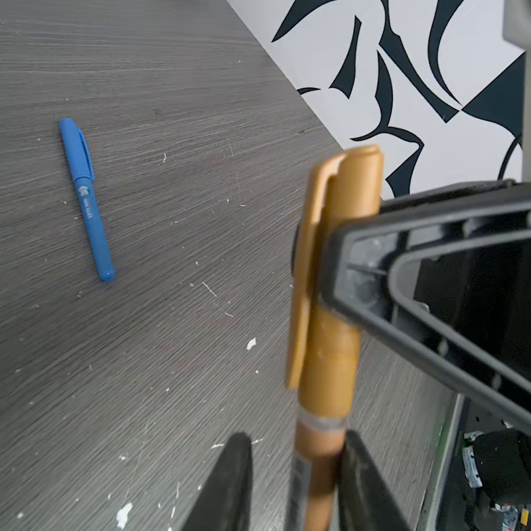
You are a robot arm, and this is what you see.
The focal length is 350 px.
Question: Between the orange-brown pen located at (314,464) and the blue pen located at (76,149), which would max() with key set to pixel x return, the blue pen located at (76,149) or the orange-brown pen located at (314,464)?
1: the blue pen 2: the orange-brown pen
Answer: 2: the orange-brown pen

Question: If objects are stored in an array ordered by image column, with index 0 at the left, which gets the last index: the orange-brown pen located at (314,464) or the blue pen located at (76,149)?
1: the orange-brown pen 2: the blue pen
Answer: 1: the orange-brown pen

